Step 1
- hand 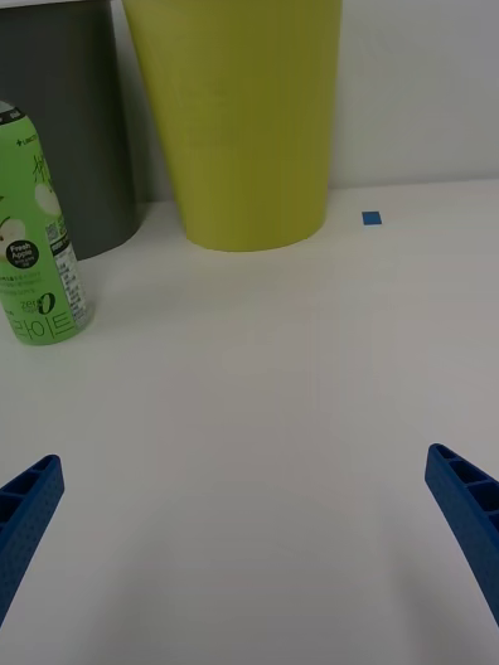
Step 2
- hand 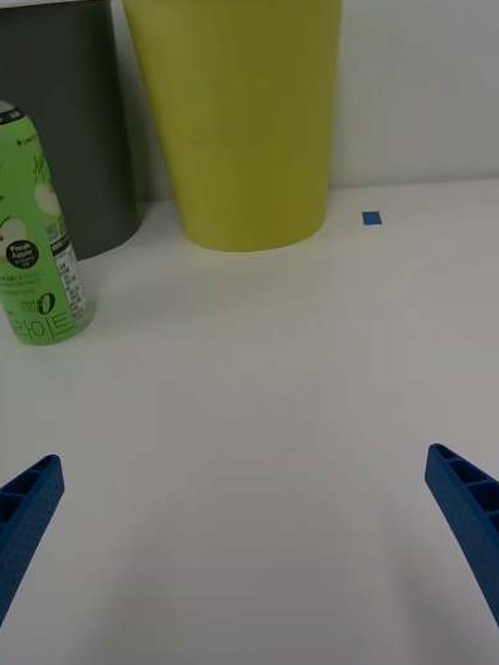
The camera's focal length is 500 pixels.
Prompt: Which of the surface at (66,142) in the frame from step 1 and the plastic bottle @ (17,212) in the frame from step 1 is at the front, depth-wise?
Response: The plastic bottle @ (17,212) in the frame from step 1.

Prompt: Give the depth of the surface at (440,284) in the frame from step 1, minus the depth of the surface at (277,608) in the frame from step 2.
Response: 20.6cm.

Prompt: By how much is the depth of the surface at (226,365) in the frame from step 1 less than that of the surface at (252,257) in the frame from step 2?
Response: 13.9cm.

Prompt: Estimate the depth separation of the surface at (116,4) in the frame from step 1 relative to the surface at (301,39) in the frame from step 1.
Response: 12.9cm.

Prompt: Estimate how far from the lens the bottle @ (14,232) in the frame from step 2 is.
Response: 33.2cm.

